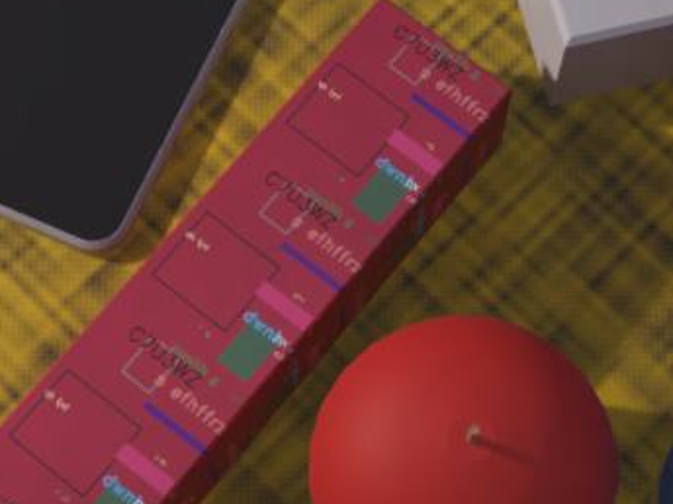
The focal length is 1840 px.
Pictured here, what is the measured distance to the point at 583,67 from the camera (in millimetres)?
538

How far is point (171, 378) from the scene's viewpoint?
19.39 inches

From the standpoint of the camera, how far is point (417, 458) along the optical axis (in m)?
0.453

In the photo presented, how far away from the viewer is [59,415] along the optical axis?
49.0cm
